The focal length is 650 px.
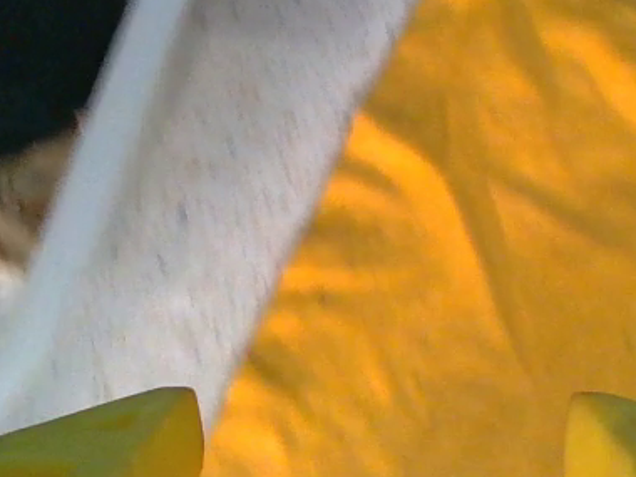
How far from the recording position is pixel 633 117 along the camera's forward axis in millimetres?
253

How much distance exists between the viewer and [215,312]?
10.53 inches

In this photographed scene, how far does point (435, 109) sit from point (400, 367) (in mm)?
104

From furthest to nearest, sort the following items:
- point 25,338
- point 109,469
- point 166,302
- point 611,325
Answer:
1. point 166,302
2. point 611,325
3. point 25,338
4. point 109,469

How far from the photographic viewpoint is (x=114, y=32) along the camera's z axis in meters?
0.204

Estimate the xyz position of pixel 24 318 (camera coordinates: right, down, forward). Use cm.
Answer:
(-7.1, 1.9, 16.6)

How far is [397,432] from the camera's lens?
0.836 ft

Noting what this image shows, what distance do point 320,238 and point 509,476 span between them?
4.57 inches

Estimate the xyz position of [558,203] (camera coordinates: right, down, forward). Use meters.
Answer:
(0.096, -0.014, 0.254)

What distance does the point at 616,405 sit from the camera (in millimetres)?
82

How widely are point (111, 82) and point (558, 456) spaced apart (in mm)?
204

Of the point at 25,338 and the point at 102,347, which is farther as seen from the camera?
the point at 102,347

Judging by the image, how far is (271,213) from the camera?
0.880 ft

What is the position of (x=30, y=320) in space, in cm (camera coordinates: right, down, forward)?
(-6.9, 2.0, 16.6)

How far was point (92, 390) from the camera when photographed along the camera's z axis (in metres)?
0.270

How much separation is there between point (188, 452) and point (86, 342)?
0.639 ft

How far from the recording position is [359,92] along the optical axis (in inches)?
10.56

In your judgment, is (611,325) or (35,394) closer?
(611,325)

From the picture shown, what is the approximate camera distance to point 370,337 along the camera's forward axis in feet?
0.849

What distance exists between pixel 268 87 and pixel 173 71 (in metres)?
0.042

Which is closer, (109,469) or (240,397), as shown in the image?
(109,469)

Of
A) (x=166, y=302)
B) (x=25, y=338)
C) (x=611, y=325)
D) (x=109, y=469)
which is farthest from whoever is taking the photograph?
(x=166, y=302)

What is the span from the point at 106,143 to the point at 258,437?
0.141 meters
